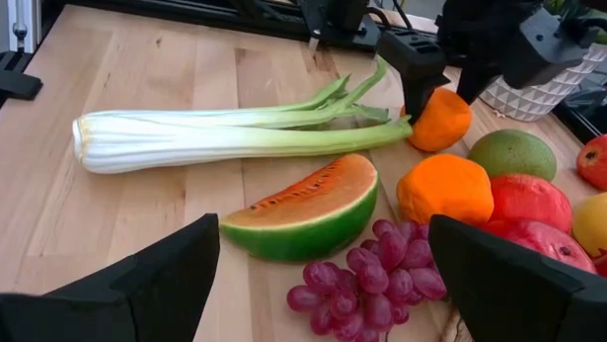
Operator: If I'm looking through this camera, how far away is point (397, 18)?
Robot: 22.9in
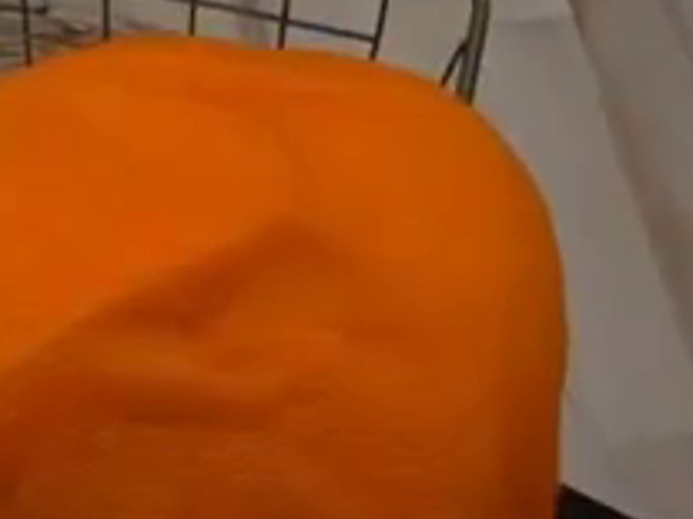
Operator: If I'm looking through this camera, how far away is point (189, 142)?
Robot: 3.2in
